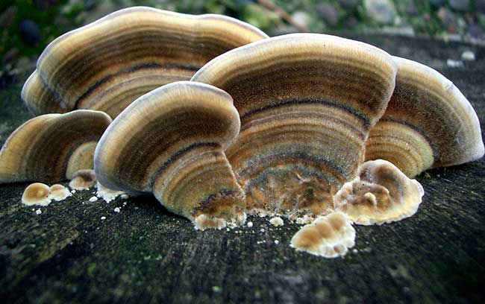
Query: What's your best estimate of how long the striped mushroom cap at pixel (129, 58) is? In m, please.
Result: Roughly 0.050 metres.
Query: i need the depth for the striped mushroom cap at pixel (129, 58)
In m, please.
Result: Roughly 0.110 metres.
